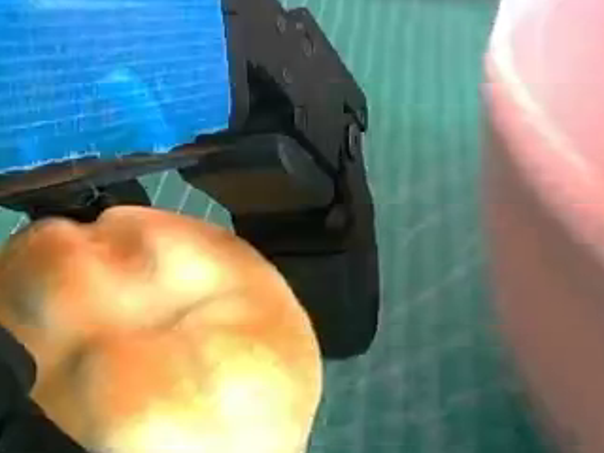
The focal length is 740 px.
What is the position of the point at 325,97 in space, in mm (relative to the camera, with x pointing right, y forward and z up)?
(4, 127, 22)

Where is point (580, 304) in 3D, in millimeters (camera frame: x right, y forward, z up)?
(43, 119, -12)

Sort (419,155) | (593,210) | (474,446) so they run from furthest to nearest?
(419,155), (474,446), (593,210)

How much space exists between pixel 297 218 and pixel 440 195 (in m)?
0.153

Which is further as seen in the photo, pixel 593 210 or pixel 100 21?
pixel 593 210

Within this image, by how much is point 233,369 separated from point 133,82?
0.051 metres

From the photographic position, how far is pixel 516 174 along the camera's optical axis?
12.6cm

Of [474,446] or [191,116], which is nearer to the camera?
[191,116]

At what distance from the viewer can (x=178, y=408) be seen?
0.105 metres

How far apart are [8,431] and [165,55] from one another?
0.154ft

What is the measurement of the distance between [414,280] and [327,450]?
0.074 metres

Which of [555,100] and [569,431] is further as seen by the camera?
[555,100]

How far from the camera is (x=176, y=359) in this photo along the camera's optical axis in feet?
0.359

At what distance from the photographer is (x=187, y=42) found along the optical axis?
83 mm

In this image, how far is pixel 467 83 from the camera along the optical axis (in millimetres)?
353

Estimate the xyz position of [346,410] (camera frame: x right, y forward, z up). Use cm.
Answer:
(1.1, 19.5, -4.9)

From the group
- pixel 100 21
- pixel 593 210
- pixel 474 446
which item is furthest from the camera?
pixel 474 446

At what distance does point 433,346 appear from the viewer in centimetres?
21.7

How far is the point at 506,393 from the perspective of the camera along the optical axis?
0.676 feet

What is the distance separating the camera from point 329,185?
13.1 cm

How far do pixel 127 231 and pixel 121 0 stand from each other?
52 mm

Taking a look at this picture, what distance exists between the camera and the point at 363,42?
0.377 metres
